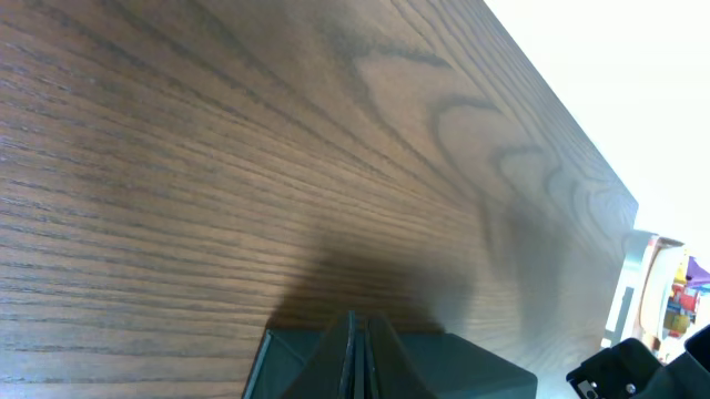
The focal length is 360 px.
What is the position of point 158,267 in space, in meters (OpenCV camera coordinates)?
(-0.089, 0.030, 0.160)

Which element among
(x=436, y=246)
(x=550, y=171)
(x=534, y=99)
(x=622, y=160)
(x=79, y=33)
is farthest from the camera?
(x=622, y=160)

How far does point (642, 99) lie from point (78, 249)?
1.694 ft

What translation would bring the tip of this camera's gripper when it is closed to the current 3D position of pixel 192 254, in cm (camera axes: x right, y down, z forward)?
(-7.7, -0.8, 7.4)

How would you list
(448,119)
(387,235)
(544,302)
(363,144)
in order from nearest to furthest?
1. (363,144)
2. (387,235)
3. (448,119)
4. (544,302)

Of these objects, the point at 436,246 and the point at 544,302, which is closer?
the point at 436,246

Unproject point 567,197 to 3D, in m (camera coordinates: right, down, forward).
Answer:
(0.290, -0.003, 0.494)

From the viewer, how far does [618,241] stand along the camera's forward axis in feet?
2.438

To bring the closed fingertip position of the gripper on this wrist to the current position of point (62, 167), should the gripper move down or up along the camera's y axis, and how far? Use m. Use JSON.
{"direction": "up", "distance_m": 0.046}

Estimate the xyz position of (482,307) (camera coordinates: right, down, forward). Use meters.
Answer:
(0.131, 0.113, 0.379)

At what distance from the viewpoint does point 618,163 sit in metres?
0.601

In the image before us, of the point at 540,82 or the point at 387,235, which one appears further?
the point at 540,82

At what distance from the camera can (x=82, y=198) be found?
0.451ft

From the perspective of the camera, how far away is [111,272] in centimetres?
14.8

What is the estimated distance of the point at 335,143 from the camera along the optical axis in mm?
213

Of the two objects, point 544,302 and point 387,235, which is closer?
point 387,235

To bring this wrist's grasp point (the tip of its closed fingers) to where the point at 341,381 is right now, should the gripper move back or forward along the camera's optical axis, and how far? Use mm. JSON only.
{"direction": "back", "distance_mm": 35}

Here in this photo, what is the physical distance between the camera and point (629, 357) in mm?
272

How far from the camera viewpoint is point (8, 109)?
0.394ft

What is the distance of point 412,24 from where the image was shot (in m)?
0.238

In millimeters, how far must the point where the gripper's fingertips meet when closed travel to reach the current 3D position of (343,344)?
24

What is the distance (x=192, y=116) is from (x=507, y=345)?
445 mm

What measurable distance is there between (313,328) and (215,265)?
0.267 ft

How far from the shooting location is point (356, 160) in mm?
227

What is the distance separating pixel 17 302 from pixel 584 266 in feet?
2.311

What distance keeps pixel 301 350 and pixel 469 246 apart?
20.6 cm

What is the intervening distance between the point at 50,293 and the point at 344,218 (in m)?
0.145
